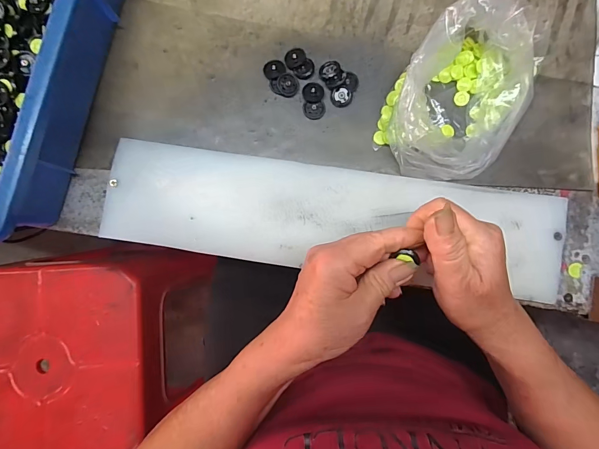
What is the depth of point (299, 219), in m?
0.305
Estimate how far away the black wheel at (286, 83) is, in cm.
32.5
